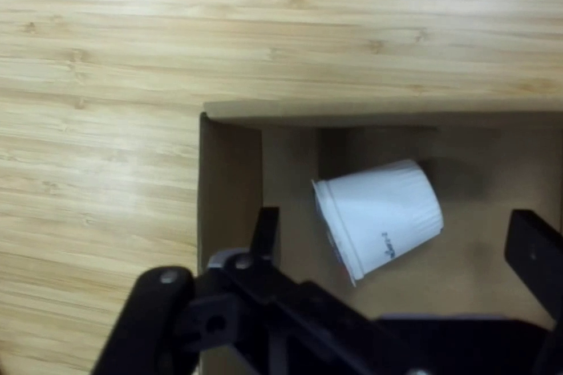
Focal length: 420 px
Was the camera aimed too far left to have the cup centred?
Yes.

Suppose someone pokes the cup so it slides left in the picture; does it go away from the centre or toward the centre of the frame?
Toward the centre.

